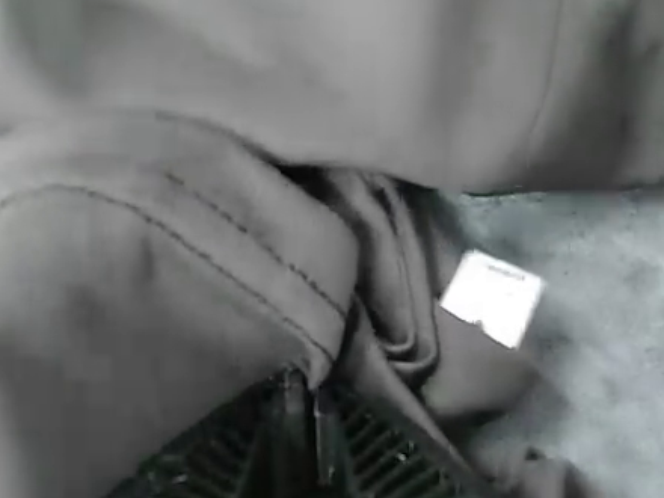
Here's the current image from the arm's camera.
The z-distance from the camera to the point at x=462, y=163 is 12.3 centimeters.
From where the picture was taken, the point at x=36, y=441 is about 11.9 centimeters away.
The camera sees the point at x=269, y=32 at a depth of 14.2 centimeters.
